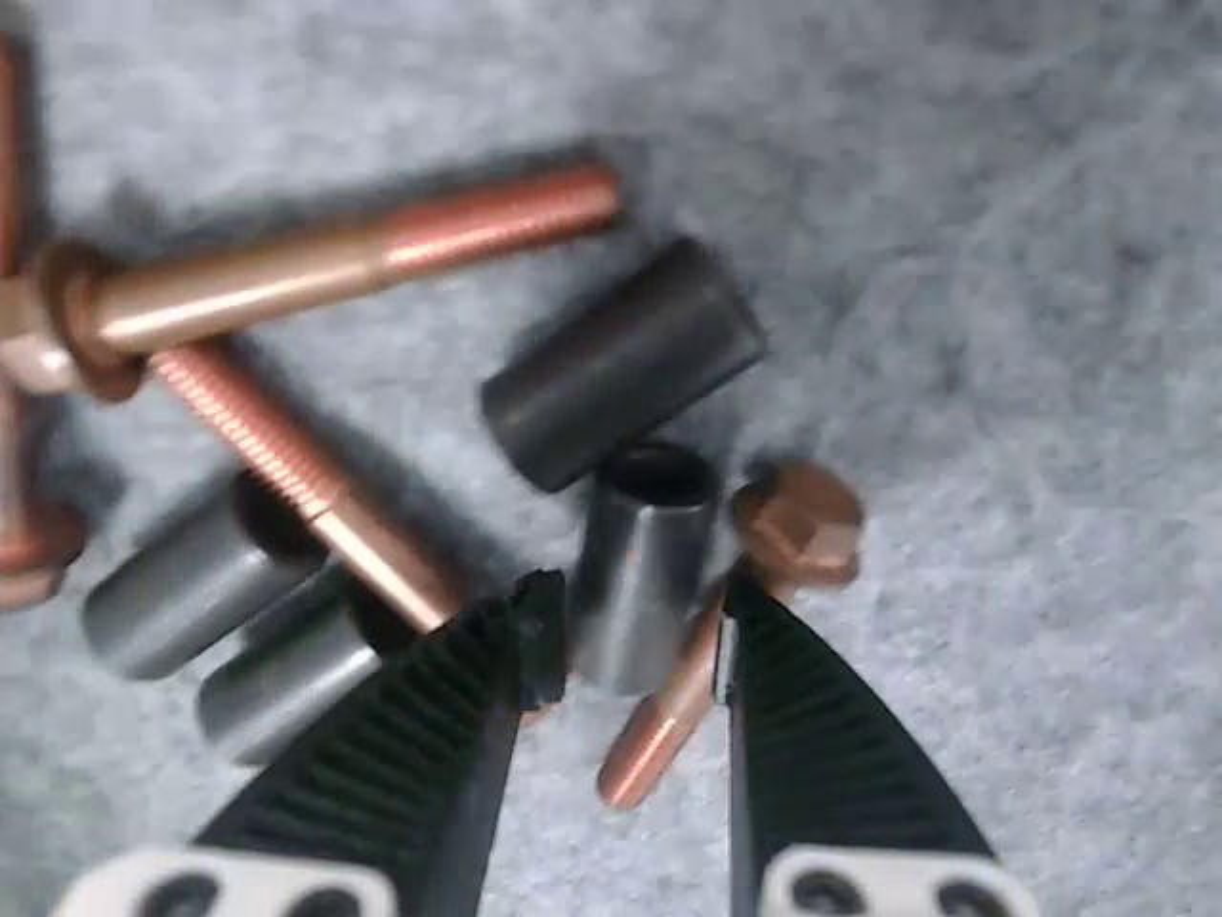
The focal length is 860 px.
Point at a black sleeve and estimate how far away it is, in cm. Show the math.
Pixel: (621, 383)
Opposite edges: (501, 446), (735, 285)
Span in pixels = √((735 − 501)² + (446 − 285)²) = 284 px
True span ≈ 3.5 cm
Depth = focal length × true span / span in pixels = 860 × 3.5 / 284 = 10.6 cm
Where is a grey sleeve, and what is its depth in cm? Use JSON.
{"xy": [640, 562], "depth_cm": 11.9}
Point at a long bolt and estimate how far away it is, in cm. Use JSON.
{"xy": [344, 258], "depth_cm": 10.5}
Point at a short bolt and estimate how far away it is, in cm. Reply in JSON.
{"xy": [797, 522], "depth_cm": 11.8}
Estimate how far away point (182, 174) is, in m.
0.11
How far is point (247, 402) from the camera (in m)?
0.12
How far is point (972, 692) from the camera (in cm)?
15.2
